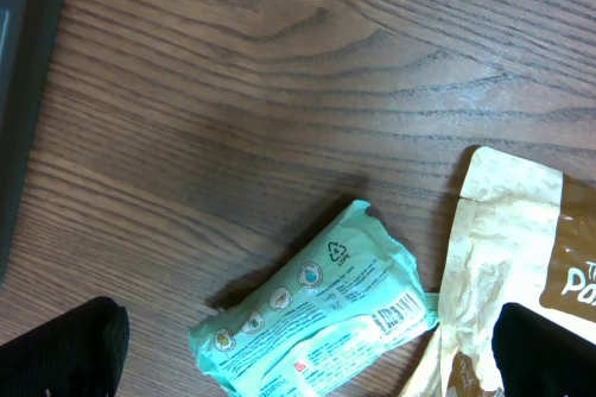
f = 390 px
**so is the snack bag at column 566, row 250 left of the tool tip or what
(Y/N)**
N.

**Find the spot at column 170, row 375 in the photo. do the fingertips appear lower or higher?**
Higher.

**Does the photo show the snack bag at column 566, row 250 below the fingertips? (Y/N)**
N.

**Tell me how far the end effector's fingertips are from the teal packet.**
4.0in.

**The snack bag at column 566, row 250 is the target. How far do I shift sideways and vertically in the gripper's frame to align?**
Right: 4.6in / down: 1.2in.

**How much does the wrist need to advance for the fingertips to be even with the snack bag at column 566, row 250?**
2.8in.

